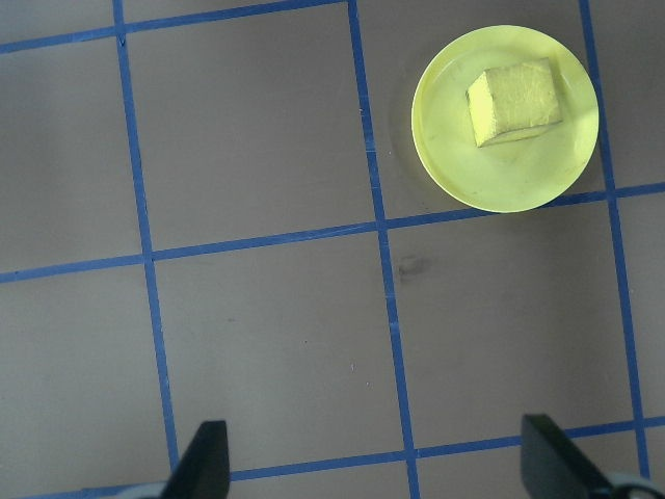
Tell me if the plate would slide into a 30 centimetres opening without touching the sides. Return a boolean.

true

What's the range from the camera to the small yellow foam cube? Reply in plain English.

In camera coordinates, the small yellow foam cube has a depth of 44.8 centimetres.

